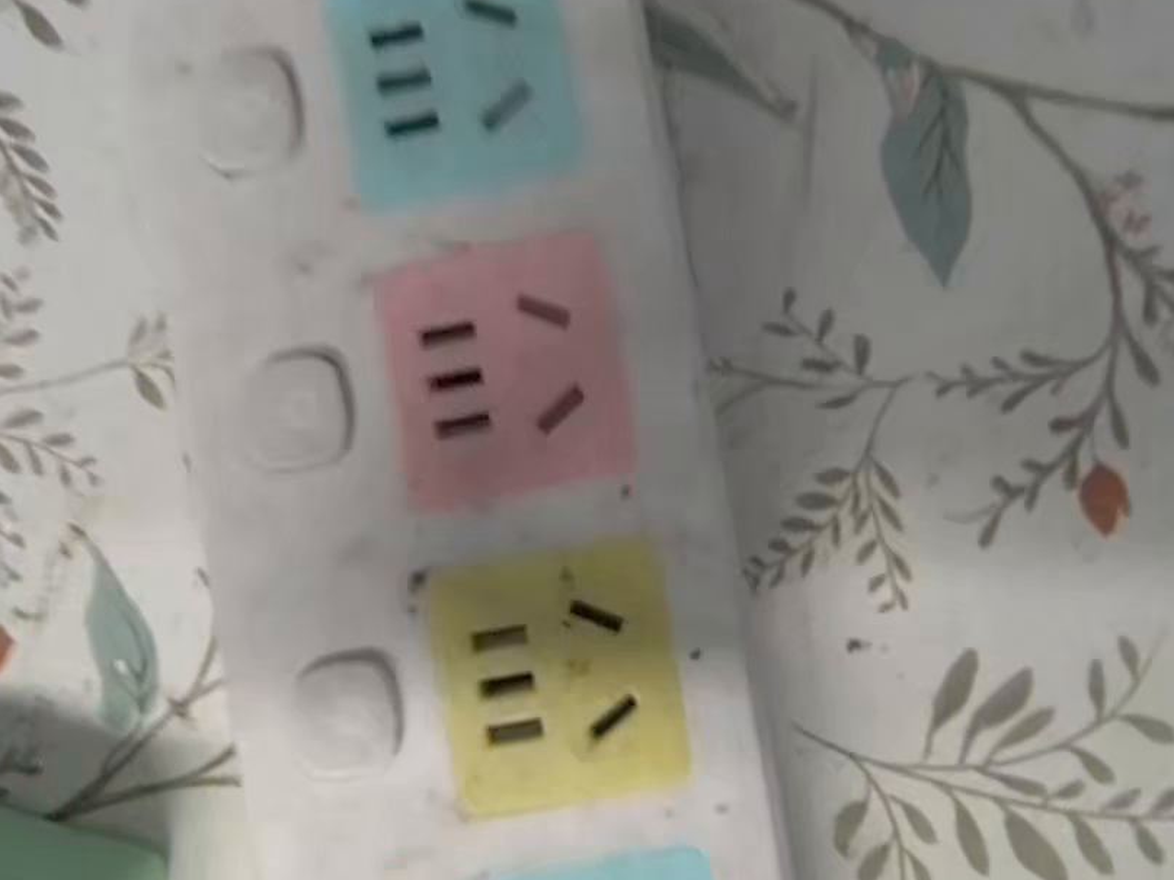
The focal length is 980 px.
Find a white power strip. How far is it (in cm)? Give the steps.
Location: (256, 269)
Edge pixels: (206, 559), (724, 473)
Size in pixels = sqrt((724 - 206)**2 + (559 - 473)**2) = 525 px
Real size ~ 7.7 cm
Depth = focal length * real size / size in pixels = 980 * 7.7 / 525 = 14.4 cm
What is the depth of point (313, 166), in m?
0.145
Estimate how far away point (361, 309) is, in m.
0.144
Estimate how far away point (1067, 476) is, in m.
0.166
